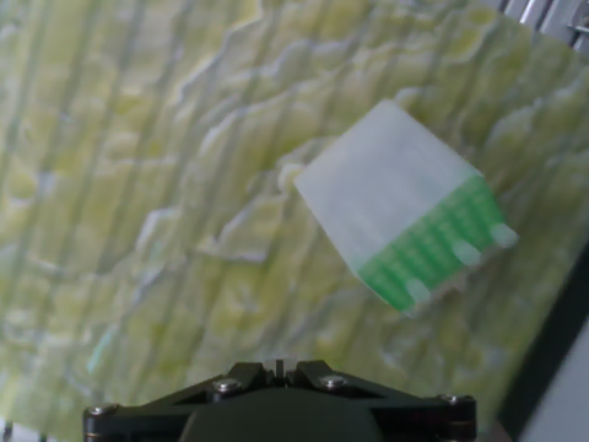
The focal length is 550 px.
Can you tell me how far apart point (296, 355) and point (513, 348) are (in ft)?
0.81

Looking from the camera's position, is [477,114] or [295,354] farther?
[295,354]

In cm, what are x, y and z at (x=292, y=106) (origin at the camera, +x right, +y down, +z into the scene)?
(-0.2, -11.4, 55.0)

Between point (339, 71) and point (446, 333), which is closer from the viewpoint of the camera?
point (339, 71)

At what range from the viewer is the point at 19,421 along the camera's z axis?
62.6cm

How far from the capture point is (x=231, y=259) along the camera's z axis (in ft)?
1.94

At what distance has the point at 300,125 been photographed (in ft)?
1.82

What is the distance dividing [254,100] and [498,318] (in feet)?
1.19

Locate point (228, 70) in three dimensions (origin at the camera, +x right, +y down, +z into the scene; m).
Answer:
(-0.064, -0.146, 0.537)

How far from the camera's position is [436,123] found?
1.843ft

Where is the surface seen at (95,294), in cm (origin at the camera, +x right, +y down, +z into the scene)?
(-21.3, 7.8, 59.3)

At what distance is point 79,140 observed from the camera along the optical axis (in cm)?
54.8

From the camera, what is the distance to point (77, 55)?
1.726ft

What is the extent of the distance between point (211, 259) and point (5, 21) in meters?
0.30

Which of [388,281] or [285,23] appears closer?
[388,281]

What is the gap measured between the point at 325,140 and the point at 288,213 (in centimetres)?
8.4

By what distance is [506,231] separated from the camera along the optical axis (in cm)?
47.2

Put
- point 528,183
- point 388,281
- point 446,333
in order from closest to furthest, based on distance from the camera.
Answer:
point 388,281
point 528,183
point 446,333

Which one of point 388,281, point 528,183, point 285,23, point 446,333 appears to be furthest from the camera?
point 446,333

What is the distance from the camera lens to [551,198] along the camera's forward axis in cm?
58.9

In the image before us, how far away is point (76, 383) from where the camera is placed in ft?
2.03

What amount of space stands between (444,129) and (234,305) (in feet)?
0.95

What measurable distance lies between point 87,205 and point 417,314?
373 millimetres
